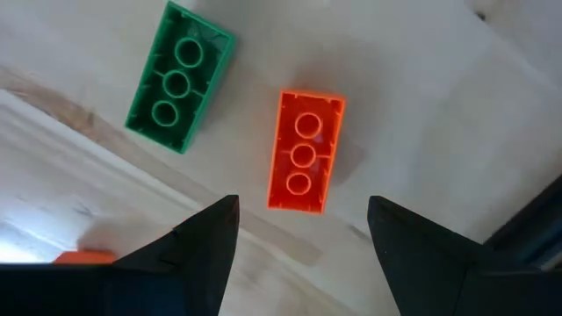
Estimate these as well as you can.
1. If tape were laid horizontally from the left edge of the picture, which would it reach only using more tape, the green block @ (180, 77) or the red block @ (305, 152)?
the red block
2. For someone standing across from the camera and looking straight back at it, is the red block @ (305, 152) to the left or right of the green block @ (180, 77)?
left
